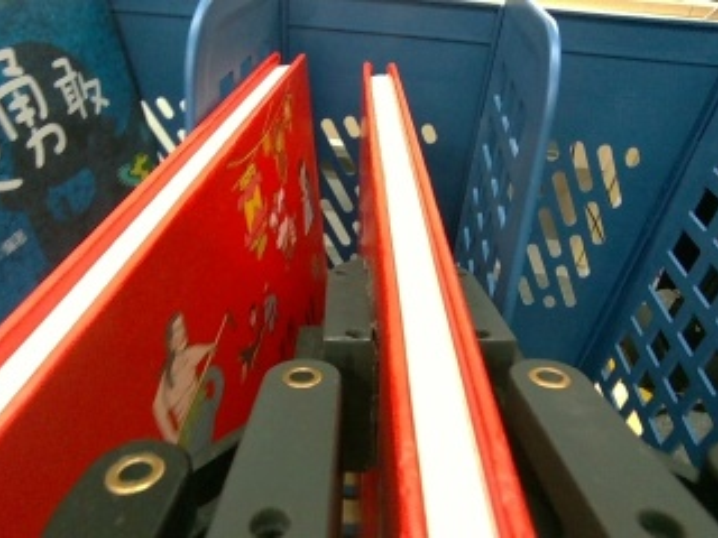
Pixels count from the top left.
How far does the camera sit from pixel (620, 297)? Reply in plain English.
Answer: Along the camera's viewing axis, pixel (620, 297) is 22.9cm out.
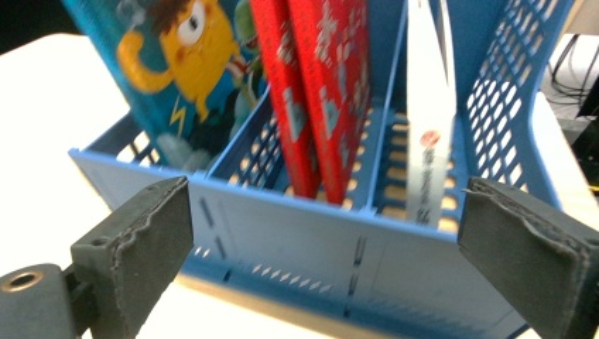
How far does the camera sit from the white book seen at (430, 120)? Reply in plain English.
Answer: Along the camera's viewing axis, the white book seen at (430, 120) is 11.7cm out.
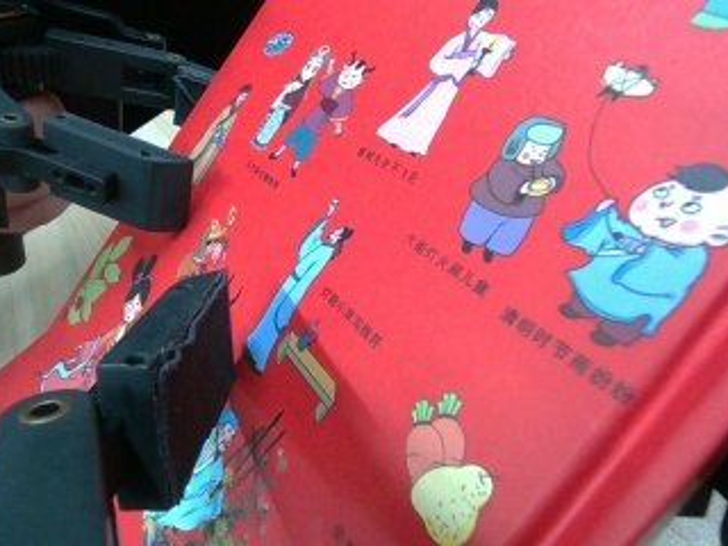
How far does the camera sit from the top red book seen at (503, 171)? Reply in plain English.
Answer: Along the camera's viewing axis, the top red book seen at (503, 171) is 7.2cm out.
